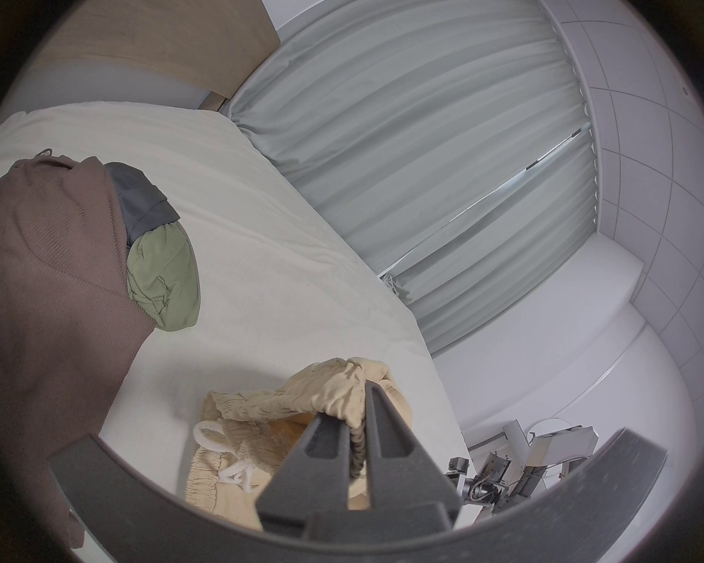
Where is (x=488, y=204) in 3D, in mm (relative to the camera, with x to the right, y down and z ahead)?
(958, -544, 1128)

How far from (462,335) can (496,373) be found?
583mm

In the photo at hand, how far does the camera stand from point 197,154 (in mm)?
377

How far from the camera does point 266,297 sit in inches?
13.88

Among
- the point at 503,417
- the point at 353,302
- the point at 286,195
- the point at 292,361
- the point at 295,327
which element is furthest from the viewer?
the point at 503,417

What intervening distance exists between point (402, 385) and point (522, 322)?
197.6 cm

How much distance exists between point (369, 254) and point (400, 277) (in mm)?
330

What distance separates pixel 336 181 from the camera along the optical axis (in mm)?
1021

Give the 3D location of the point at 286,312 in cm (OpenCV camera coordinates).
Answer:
(-13.2, 6.2, 37.9)

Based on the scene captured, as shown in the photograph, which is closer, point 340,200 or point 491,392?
point 340,200

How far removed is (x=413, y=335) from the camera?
3.957 feet

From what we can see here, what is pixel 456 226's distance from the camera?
3.995 ft

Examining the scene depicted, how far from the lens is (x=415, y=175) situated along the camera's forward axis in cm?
101.5

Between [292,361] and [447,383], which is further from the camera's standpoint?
[447,383]

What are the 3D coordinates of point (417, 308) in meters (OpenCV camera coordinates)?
(0.593, 0.246, 1.694)

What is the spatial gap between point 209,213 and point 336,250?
25.34 inches

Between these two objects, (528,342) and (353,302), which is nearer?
(353,302)

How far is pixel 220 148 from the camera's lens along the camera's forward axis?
0.50 meters

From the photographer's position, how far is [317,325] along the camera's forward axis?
1.436ft

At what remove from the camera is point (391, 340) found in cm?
78.9

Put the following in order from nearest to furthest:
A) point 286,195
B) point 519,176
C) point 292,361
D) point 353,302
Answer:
point 292,361 → point 353,302 → point 286,195 → point 519,176

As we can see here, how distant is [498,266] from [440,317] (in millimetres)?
708

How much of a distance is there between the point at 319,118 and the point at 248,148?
1.282ft
